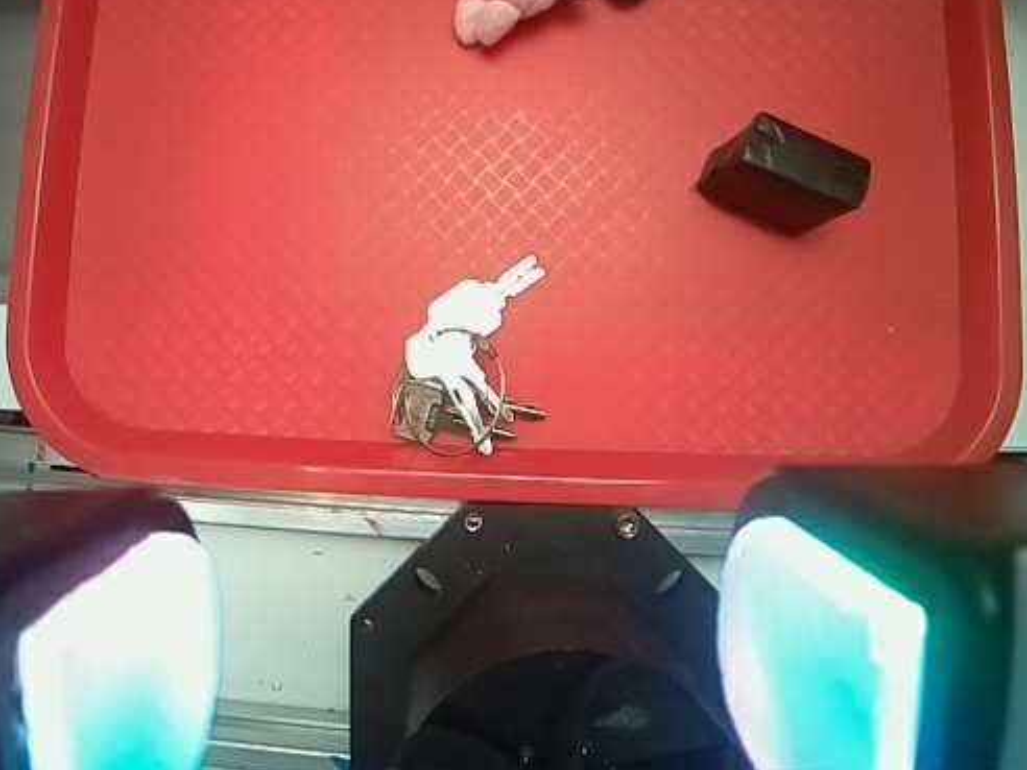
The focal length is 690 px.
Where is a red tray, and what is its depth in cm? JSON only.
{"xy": [234, 295], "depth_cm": 31.2}
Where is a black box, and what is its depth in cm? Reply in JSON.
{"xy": [783, 174], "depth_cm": 27.2}
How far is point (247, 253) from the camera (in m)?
0.314
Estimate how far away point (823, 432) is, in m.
0.304
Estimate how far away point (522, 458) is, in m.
0.300
